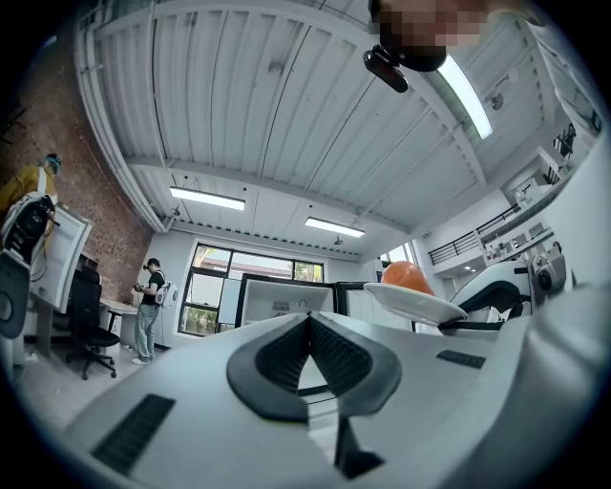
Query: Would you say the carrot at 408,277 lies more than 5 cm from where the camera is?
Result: Yes
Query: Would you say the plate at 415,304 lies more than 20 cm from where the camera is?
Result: No
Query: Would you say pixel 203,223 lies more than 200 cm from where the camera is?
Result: Yes
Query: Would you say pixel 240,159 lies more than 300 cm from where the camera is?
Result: No
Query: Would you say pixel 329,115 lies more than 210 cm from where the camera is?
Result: No
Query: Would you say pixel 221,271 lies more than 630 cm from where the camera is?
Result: No
